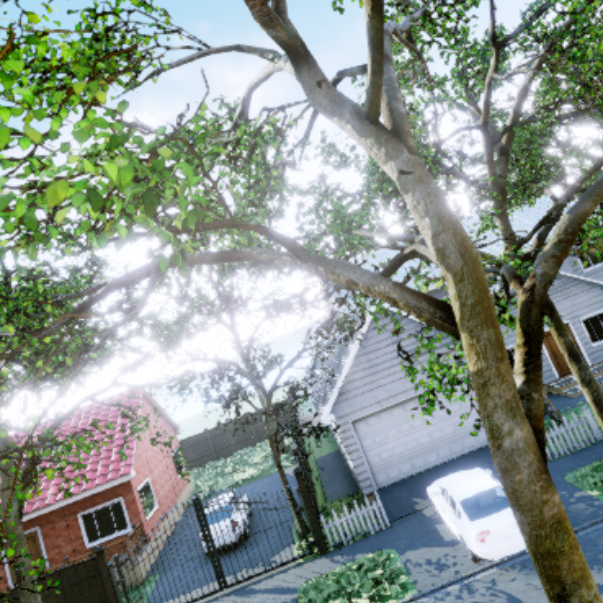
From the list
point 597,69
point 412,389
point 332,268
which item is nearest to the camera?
point 332,268

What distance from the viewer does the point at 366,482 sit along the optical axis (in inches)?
784

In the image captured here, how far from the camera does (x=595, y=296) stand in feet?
84.6

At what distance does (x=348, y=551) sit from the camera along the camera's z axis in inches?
686

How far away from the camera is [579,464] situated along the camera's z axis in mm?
17311

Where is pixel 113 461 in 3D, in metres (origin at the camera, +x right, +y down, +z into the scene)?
(-8.21, 6.73, 23.39)

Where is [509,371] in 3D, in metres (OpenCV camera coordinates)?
(1.96, 0.62, 5.28)

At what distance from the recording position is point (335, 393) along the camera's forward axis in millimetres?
19785

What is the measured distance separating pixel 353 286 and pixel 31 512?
2176 centimetres

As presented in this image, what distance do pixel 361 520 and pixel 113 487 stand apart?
1122cm

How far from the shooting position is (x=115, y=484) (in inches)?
888

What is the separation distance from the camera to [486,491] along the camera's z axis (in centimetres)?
1464

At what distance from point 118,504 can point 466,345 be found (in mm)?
21643

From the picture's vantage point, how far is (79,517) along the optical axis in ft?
75.5

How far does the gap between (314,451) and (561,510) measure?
2734 cm

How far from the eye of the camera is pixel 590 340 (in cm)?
2562

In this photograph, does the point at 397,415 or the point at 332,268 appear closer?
the point at 332,268

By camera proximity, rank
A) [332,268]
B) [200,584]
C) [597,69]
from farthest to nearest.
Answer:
[200,584] > [597,69] > [332,268]

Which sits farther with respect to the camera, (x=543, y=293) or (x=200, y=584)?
(x=200, y=584)

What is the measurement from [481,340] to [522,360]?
647mm

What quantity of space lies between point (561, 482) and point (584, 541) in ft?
10.6

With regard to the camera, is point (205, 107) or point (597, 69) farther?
point (597, 69)

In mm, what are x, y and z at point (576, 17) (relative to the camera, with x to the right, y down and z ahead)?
(5553, -5807, 10230)
